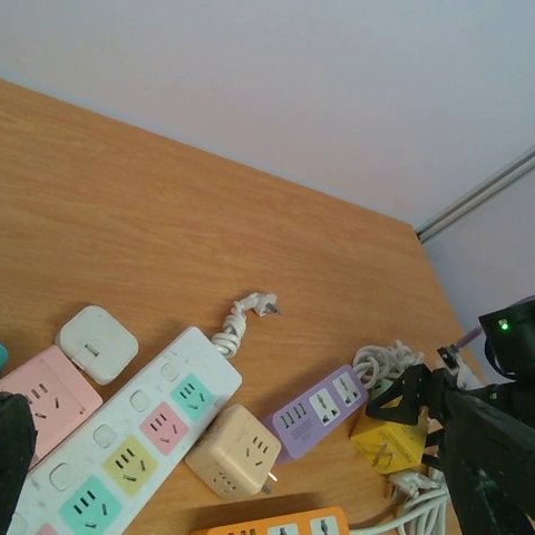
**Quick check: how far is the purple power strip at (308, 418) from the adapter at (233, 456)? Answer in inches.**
approx. 5.0 in

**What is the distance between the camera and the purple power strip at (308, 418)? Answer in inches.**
approx. 18.2 in

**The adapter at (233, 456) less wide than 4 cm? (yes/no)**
no

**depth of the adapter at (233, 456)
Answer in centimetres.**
approx. 36.2 cm

